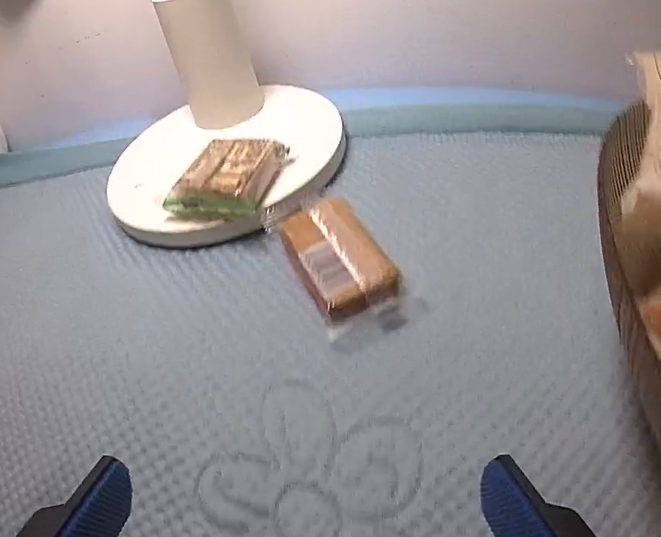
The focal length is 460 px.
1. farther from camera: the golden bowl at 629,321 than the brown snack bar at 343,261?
no
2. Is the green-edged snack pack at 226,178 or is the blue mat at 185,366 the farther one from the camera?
green-edged snack pack
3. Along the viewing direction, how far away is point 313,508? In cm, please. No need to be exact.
15
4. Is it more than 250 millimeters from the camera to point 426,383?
no
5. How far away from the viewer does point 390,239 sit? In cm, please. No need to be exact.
23
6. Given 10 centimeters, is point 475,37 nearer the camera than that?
no
